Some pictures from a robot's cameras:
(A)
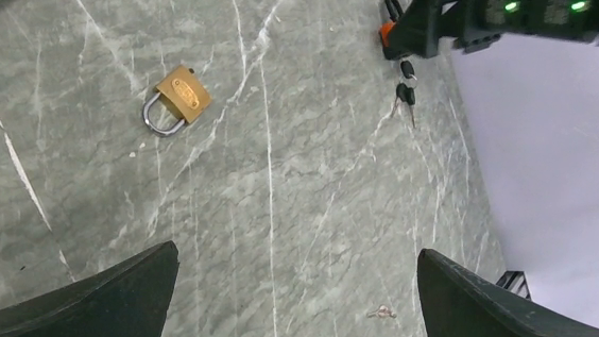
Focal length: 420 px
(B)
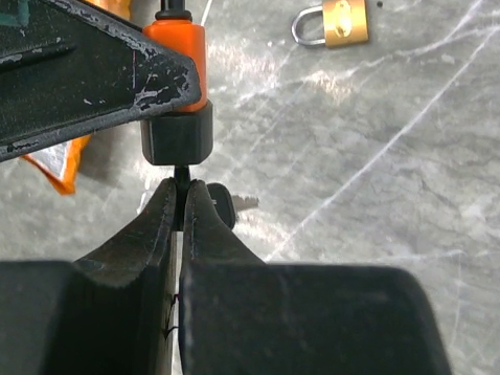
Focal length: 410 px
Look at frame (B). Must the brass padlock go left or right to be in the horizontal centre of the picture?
left

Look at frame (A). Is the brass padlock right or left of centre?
left

